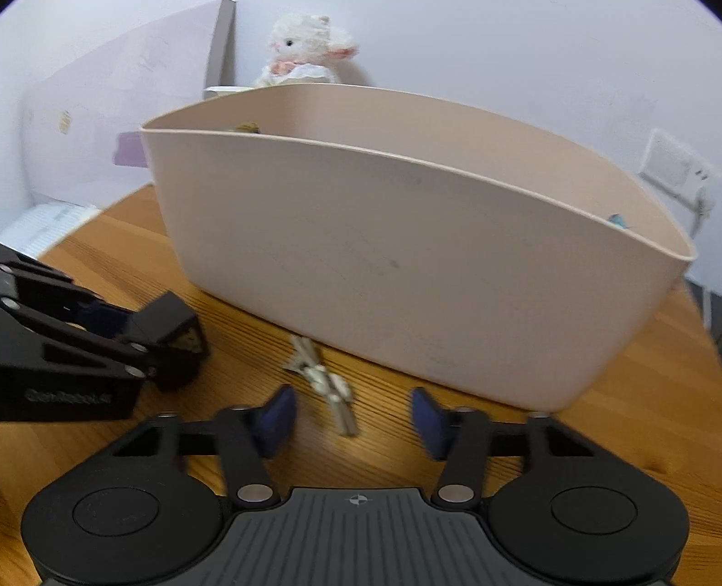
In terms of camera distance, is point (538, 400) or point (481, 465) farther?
point (538, 400)

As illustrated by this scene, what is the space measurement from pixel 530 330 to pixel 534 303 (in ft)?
0.05

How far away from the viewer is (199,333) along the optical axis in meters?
0.17

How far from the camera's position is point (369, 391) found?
175mm

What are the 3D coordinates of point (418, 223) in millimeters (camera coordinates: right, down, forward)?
(20, -24, 114)

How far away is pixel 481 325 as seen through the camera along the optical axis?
134 mm

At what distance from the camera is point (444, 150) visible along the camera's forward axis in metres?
0.28

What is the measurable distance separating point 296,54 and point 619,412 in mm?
581

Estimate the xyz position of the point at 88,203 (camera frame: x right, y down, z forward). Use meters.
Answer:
(-0.906, -0.318, 0.839)

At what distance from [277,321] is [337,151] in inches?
4.53

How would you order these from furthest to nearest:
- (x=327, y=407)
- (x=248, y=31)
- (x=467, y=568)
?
1. (x=248, y=31)
2. (x=327, y=407)
3. (x=467, y=568)

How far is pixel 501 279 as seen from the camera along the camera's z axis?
0.12 metres

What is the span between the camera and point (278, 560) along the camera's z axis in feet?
0.12

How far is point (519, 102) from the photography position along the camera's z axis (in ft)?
1.45

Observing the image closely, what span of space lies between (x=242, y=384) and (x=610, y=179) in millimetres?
293

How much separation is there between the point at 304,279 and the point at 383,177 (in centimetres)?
6.8

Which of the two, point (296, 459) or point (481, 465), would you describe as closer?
point (481, 465)

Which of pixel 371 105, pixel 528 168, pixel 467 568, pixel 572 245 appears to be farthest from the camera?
pixel 371 105

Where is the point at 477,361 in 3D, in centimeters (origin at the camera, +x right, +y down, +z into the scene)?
(5.5, 3.2, 15.1)

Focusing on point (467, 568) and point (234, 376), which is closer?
point (467, 568)

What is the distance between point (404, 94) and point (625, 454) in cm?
32.5

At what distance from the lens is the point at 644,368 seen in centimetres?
20.3

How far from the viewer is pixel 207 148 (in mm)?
126
